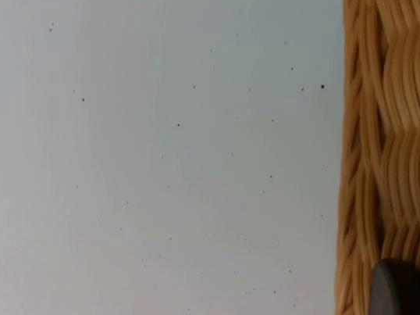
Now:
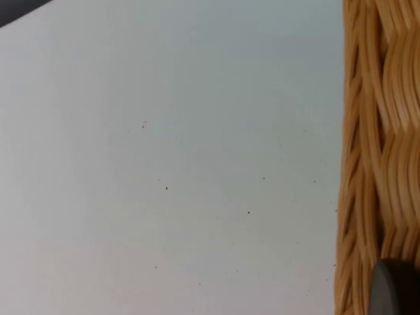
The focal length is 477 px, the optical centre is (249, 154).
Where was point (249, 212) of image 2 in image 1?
[177, 126]
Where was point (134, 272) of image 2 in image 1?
[51, 194]
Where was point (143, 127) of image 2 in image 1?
[49, 32]
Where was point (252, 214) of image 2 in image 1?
[180, 128]
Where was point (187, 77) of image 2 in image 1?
out of view
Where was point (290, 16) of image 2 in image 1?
out of view
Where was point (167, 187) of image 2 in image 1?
[82, 101]
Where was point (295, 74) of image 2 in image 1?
out of view
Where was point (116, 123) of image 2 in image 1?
[17, 28]
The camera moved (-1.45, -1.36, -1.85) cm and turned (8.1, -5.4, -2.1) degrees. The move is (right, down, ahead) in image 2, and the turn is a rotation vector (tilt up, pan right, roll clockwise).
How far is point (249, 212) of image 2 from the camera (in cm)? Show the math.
Match in image 1: (177, 126)
Lens distortion: small
Without the rotation = (177, 126) rotated by (-8.1, 5.4, 2.1) degrees = (222, 192)
Shift in x = 222 - 249 = -27 px
Pixels from centre = 222 - 249 = -27 px
Depth = (focal length * move right - pixels from centre * move ahead) / shift = (477 * (-1.45) - (-27) * (-1.85)) / (-27) = (-691.65 - 49.95) / (-27) = -741.6 / (-27) = 27.5 cm
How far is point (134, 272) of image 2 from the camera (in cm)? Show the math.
Match in image 1: (51, 194)
Lens distortion: small
Without the rotation = (51, 194) rotated by (-8.1, 5.4, 2.1) degrees = (96, 254)
Shift in x = 96 - 134 = -38 px
Pixels from centre = 96 - 249 = -153 px
Depth = (focal length * move right - pixels from centre * move ahead) / shift = (477 * (-1.45) - (-153) * (-1.85)) / (-38) = (-691.65 - 283.05) / (-38) = -974.7 / (-38) = 25.7 cm
